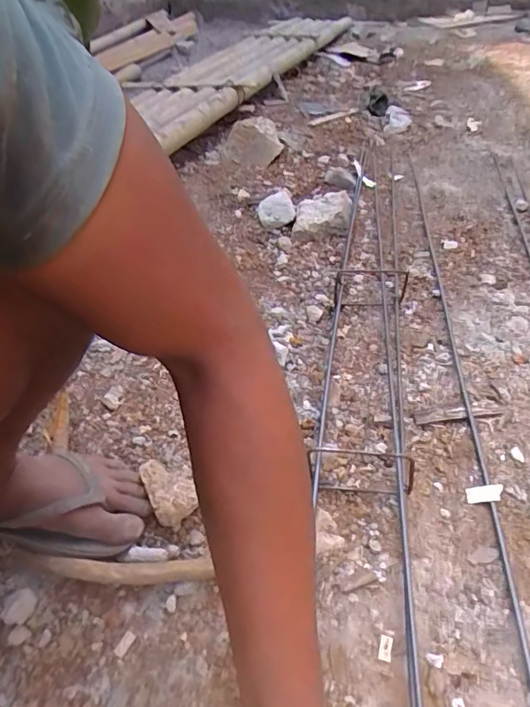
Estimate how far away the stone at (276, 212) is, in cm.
104.2
